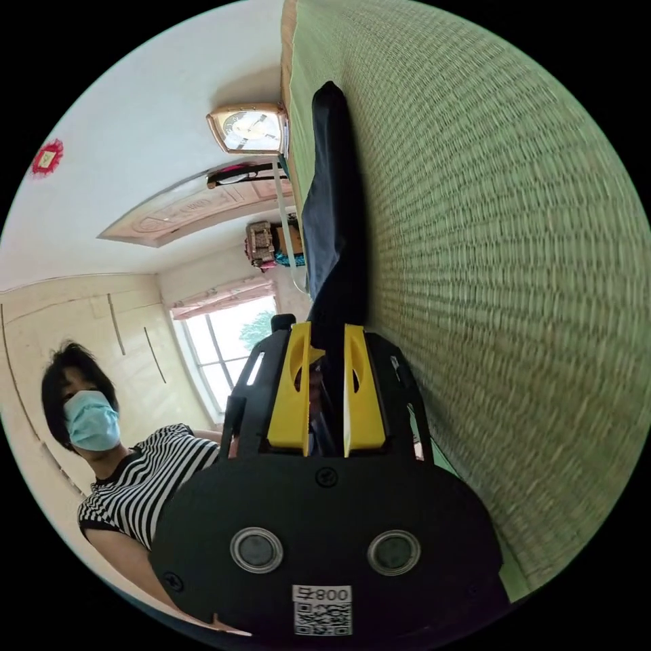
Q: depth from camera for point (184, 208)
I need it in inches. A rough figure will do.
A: Around 48 inches.
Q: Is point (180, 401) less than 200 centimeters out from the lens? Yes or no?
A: no
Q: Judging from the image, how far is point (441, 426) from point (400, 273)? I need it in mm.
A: Straight line: 99 millimeters.
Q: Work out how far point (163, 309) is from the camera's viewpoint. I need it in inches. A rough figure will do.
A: Maybe 111 inches.
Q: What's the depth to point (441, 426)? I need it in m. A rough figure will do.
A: Maybe 0.09 meters.
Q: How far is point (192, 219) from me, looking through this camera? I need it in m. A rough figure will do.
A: 1.56 meters or so.
